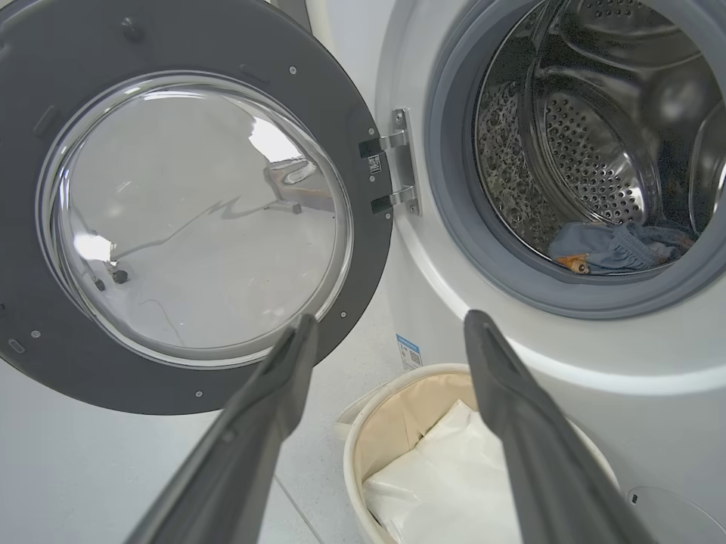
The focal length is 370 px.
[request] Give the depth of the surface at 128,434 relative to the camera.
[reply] 901 millimeters
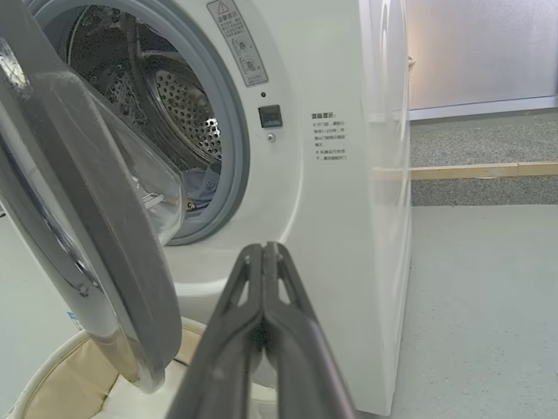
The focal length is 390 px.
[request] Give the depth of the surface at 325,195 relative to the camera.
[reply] 410 millimeters
